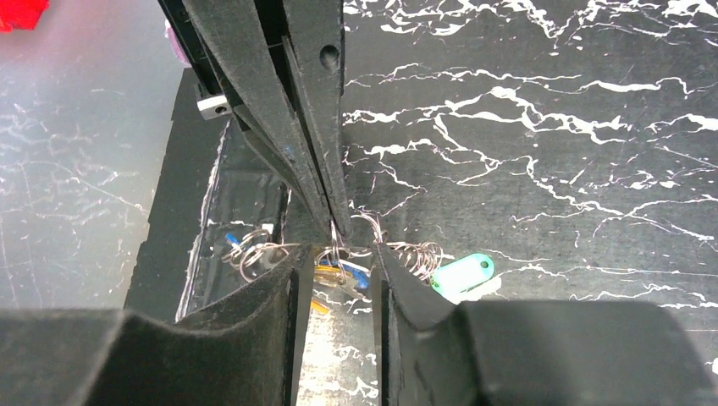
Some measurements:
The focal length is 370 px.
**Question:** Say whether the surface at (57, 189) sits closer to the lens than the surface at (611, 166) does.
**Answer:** nope

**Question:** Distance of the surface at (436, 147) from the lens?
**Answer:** 31.8 cm

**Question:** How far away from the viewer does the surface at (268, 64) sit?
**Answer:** 13.4 cm

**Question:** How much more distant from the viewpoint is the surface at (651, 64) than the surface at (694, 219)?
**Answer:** 4.7 cm

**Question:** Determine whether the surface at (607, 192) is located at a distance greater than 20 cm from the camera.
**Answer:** yep

